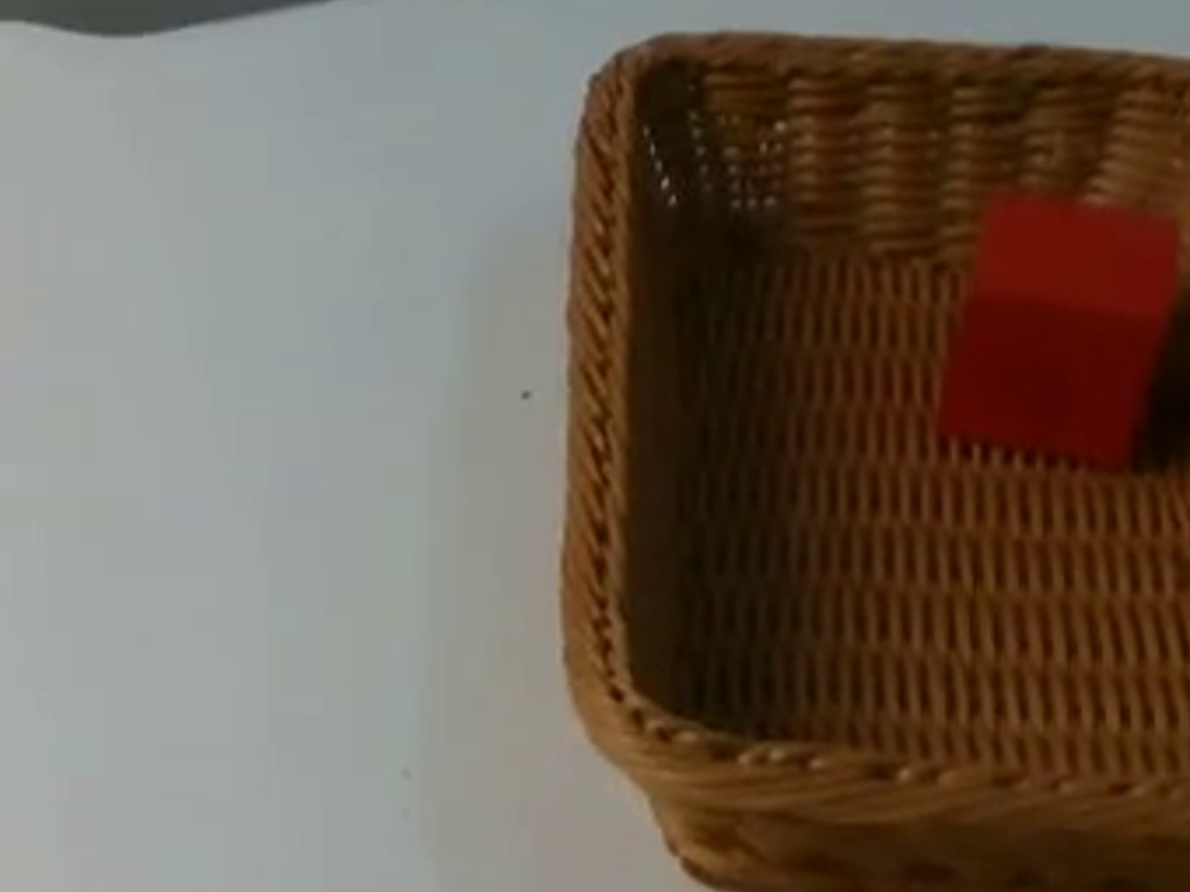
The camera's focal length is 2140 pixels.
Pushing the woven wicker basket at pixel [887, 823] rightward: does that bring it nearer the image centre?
No
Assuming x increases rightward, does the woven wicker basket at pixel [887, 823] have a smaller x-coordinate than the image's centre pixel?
No
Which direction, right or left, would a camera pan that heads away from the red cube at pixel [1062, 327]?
Left
